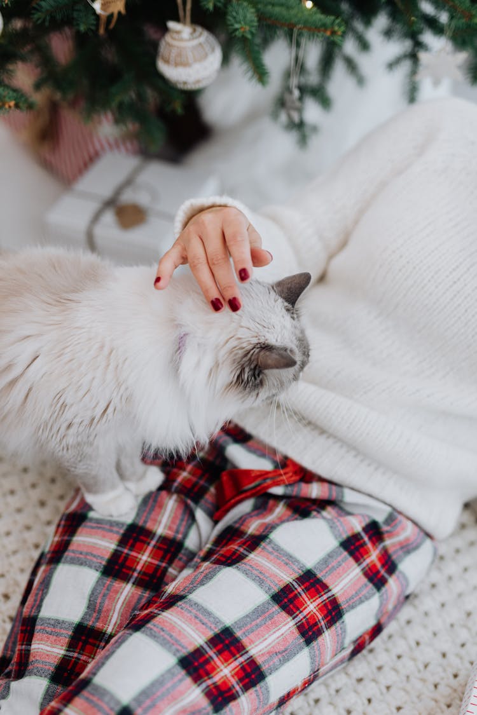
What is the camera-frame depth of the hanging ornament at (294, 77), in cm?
115.3
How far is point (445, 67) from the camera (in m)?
1.04
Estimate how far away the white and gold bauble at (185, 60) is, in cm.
98.0
